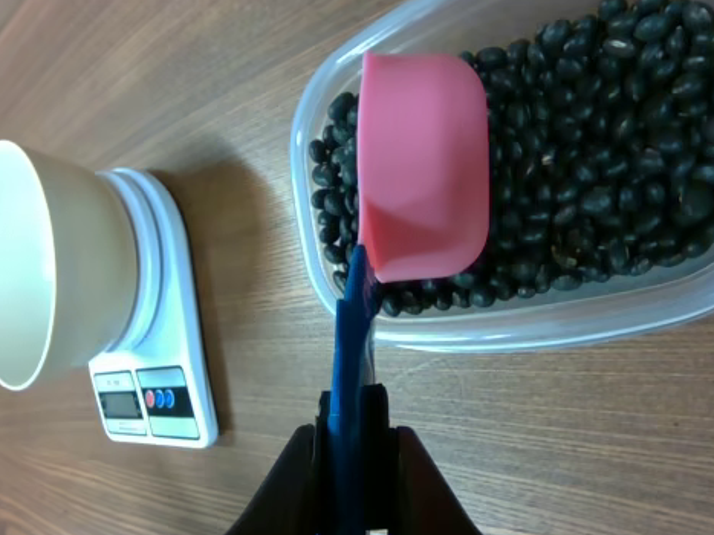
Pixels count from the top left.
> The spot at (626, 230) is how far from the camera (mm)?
168 millimetres
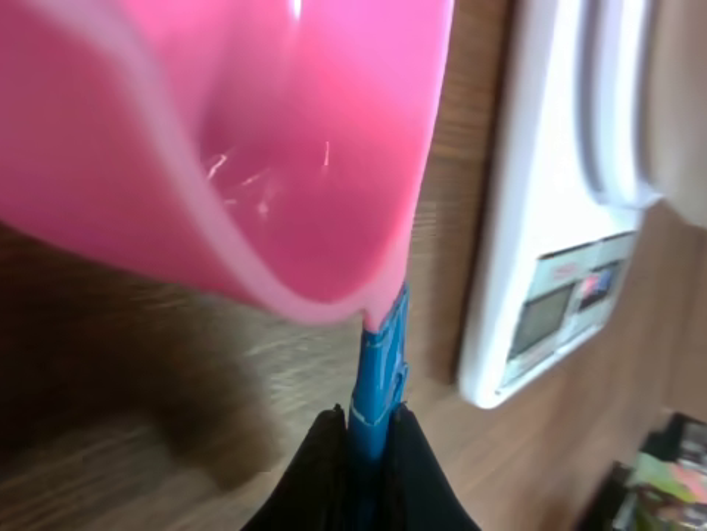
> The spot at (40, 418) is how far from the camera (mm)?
77 millimetres
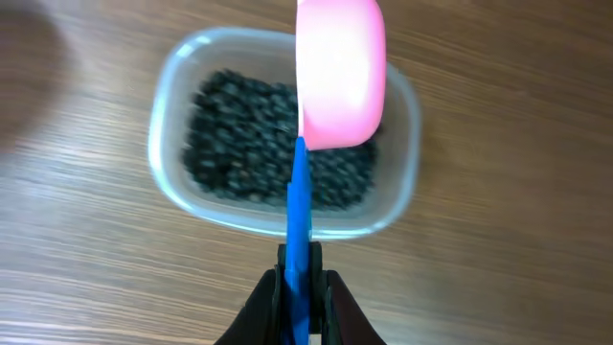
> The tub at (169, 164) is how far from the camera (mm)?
177 millimetres
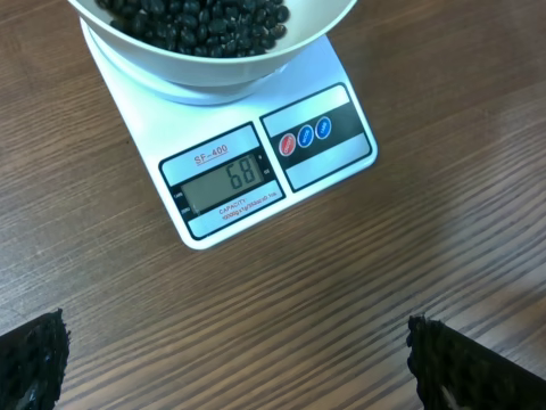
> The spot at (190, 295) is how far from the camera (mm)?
243 millimetres
